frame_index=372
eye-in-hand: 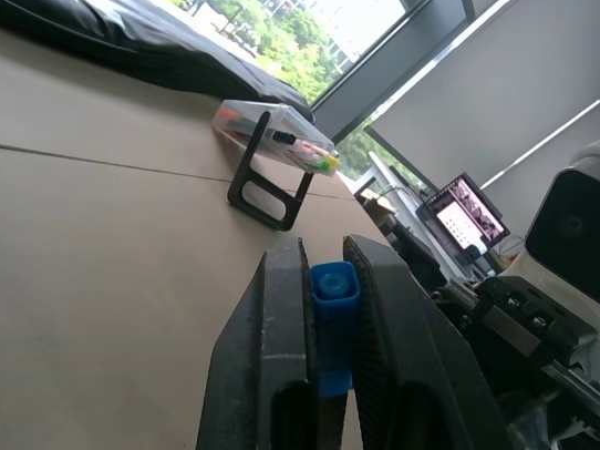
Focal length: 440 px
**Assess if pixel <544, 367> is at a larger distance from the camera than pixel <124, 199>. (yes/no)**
no

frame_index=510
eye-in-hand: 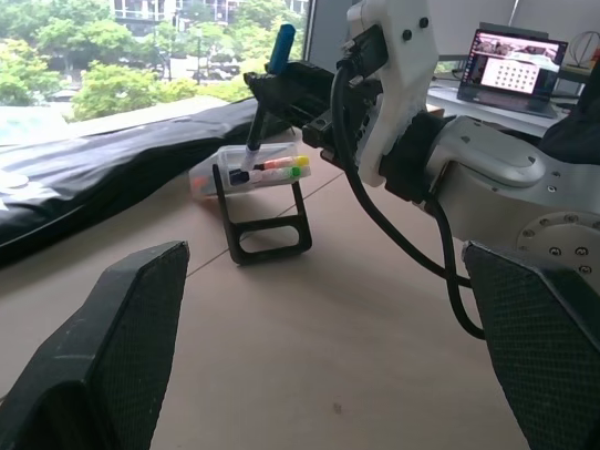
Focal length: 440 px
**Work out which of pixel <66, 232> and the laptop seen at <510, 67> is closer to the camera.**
Pixel <66, 232> is closest.

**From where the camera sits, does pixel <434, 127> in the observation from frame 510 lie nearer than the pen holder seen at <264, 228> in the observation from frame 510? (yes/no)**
yes

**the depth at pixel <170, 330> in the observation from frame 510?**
It's roughly 8.8cm from the lens.

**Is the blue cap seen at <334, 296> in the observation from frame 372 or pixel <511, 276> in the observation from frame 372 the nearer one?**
The blue cap seen at <334, 296> in the observation from frame 372.

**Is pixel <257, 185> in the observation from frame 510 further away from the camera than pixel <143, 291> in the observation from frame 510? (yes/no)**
yes

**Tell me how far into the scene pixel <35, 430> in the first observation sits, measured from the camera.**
It's 14.4cm away.

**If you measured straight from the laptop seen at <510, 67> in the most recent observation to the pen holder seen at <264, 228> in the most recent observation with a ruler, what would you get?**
It's about 96.8cm.

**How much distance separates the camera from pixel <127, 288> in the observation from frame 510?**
It's 7.0cm away.

